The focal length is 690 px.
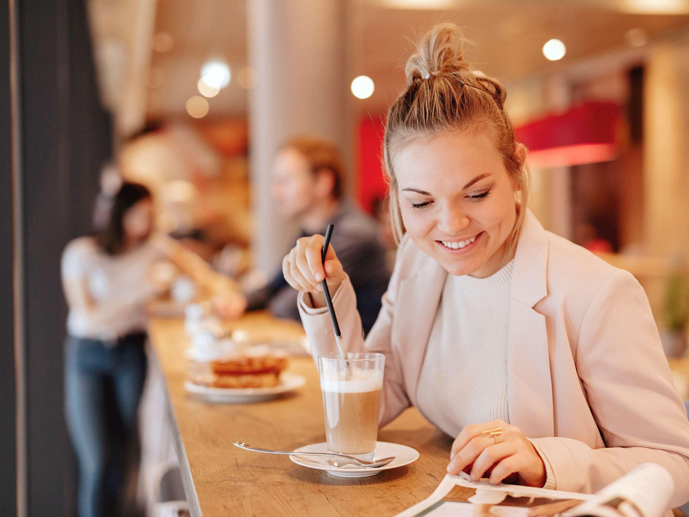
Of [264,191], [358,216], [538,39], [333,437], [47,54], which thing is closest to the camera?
[333,437]

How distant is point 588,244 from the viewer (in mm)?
9422

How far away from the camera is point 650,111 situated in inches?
324

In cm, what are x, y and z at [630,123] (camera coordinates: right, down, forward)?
(360, -171, 865)

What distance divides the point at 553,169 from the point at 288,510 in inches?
388

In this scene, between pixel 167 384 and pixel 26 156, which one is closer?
pixel 167 384

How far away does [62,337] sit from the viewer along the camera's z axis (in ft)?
10.2

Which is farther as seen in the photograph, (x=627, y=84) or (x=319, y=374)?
(x=627, y=84)

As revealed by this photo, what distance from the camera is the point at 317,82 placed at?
4594 millimetres

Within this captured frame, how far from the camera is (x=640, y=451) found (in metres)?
1.12

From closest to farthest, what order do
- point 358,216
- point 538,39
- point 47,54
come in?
point 47,54
point 358,216
point 538,39

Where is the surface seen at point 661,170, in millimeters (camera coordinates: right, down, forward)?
(3742, -1040, 8102)

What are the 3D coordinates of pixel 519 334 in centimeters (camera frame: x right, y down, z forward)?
(31, 14, 123)

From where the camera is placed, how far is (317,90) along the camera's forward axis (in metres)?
4.59

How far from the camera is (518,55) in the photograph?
866cm

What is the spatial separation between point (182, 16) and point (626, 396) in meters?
7.33

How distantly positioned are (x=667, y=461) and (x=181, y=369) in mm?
1577

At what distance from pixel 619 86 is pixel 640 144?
909mm

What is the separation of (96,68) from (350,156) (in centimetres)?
392

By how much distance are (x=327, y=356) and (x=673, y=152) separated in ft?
25.9

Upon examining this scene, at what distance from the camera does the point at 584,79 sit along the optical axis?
9.46m

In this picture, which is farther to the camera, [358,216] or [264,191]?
[264,191]

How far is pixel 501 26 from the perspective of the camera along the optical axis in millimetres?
7250
